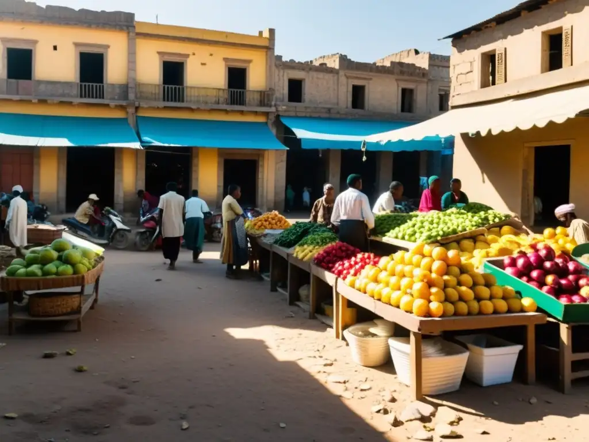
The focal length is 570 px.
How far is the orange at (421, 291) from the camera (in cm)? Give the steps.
Opposite edges: (420, 281), (420, 298)
Actual size ≈ 14.1 cm
Size in pixels = 298 - 281 = 17 px
Depth = focal length · actual size / size in pixels = 570 · 14.1 / 17 = 472.8 cm
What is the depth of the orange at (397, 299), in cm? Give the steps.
Opposite edges: (399, 290), (393, 306)
Actual size ≈ 15.0 cm
Size in pixels = √((399 - 393)² + (306 - 290)²) = 17 px
Depth = focal length · actual size / size in pixels = 570 · 15.0 / 17 = 502.9 cm
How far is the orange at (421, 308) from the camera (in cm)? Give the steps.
Opposite edges: (420, 298), (420, 316)
Actual size ≈ 14.5 cm
Size in pixels = 316 - 298 = 18 px
Depth = focal length · actual size / size in pixels = 570 · 14.5 / 18 = 459.2 cm
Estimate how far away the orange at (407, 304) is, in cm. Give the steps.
Opposite edges: (408, 294), (405, 311)
Actual size ≈ 14.8 cm
Size in pixels = √((408 - 405)² + (311 - 294)²) = 17 px
Depth = focal length · actual size / size in pixels = 570 · 14.8 / 17 = 496.2 cm
